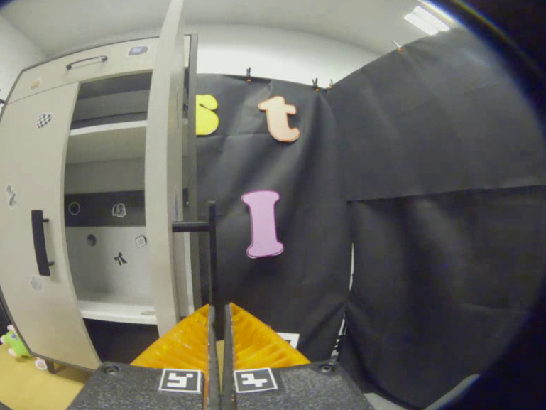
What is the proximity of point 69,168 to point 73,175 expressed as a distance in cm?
1.2

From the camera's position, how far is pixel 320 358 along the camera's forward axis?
15.05 inches

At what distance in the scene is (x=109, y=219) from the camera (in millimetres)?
204

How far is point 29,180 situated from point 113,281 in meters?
0.17

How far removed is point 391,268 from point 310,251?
0.469 ft

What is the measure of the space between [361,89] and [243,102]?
214 mm

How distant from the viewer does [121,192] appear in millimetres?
209

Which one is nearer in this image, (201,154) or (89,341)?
(89,341)

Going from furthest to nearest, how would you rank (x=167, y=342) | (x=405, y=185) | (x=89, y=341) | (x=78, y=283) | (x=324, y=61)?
(x=324, y=61)
(x=405, y=185)
(x=78, y=283)
(x=89, y=341)
(x=167, y=342)

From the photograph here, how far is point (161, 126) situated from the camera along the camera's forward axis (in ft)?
0.29

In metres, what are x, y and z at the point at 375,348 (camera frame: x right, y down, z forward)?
(0.215, 0.284, 0.311)

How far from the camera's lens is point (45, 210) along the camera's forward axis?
97 millimetres

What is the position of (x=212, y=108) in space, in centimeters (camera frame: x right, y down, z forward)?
(-9.1, -18.6, 34.2)

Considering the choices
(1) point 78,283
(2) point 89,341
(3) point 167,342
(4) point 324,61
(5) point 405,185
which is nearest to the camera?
(3) point 167,342

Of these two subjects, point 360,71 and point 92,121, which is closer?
point 92,121

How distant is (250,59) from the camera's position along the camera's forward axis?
0.38m

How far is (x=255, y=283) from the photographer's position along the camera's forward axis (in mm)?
342

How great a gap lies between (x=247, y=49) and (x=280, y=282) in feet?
1.74

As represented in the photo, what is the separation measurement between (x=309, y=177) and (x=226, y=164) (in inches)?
5.54

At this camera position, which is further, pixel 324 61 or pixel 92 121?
pixel 324 61

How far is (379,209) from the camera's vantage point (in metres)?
0.34

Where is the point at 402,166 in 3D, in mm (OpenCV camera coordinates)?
(194, -64, 292)

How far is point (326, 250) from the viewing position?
1.241ft
